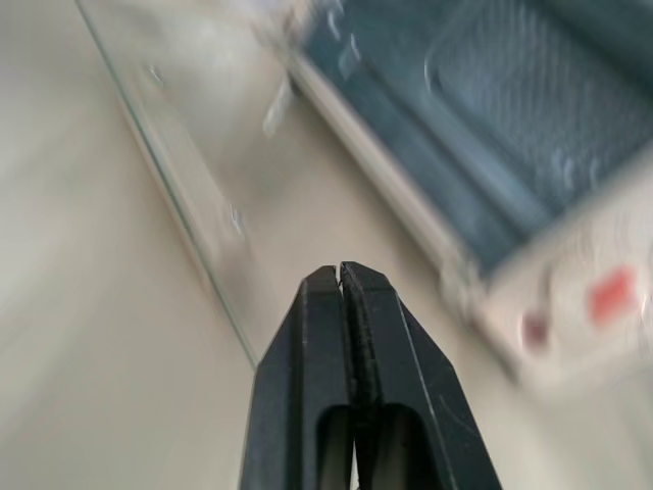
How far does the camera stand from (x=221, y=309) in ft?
0.620

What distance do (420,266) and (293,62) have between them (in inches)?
7.40

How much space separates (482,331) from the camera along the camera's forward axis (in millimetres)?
250

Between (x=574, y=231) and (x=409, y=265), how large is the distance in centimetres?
9.6

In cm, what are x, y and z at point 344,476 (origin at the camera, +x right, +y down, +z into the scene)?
(0.4, 3.5, 6.1)

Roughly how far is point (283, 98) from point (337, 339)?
12.52 inches

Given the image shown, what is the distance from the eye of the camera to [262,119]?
1.053 ft

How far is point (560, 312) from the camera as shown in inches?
8.53

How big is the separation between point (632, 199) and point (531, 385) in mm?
119

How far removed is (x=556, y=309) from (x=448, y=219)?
8.1 centimetres

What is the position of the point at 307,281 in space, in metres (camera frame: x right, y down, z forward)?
(-0.003, 0.008, 0.083)

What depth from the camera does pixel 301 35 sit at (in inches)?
12.41

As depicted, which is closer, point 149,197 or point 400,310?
point 400,310

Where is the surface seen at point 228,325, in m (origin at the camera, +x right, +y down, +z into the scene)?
(-0.043, 0.037, 0.185)

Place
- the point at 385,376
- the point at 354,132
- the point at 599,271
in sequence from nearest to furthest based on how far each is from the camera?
the point at 385,376 < the point at 599,271 < the point at 354,132

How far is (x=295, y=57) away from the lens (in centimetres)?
31.6

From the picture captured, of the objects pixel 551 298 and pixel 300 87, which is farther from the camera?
pixel 300 87

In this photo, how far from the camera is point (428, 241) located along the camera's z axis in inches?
10.53

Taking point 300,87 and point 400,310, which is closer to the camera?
point 400,310

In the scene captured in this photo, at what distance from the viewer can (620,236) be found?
19.3 centimetres

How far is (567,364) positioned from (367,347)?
0.205 m

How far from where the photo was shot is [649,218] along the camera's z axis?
0.183 meters

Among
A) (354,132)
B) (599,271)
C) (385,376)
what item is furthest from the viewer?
(354,132)
